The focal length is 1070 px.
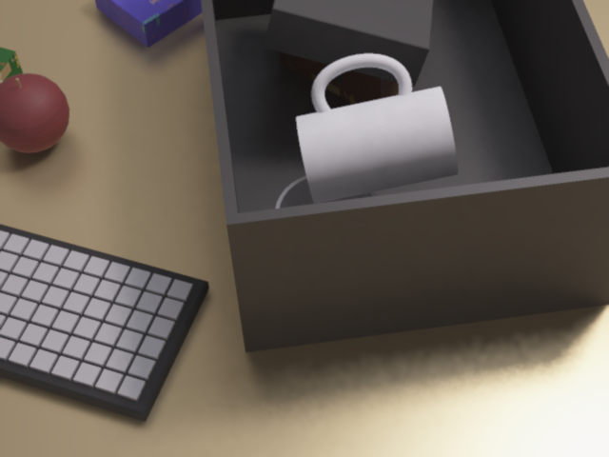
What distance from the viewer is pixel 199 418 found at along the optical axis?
0.824 meters

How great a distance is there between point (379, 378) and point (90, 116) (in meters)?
0.389

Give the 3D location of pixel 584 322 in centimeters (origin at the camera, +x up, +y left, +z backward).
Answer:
(-7.6, -22.7, -86.6)

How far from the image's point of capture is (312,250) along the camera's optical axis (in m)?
0.760

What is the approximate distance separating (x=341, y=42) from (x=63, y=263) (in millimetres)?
297

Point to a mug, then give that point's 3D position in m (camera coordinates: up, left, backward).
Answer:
(375, 136), at (0.068, -0.053, -0.792)

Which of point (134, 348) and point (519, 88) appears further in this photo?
point (519, 88)

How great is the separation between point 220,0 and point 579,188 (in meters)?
0.473

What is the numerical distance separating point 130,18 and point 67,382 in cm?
40.2

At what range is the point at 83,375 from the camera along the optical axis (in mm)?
831

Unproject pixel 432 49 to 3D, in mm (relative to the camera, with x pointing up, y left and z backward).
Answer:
(176, -126, -1056)

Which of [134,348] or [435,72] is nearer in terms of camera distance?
[134,348]

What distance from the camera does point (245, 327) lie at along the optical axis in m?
0.829

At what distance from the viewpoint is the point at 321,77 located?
2.664 ft

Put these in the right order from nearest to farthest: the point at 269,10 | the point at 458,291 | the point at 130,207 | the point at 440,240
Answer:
the point at 440,240 < the point at 458,291 < the point at 130,207 < the point at 269,10

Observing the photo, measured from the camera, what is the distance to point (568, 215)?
0.767 meters

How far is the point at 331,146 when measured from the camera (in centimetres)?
79.4

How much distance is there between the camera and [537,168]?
96.0 cm
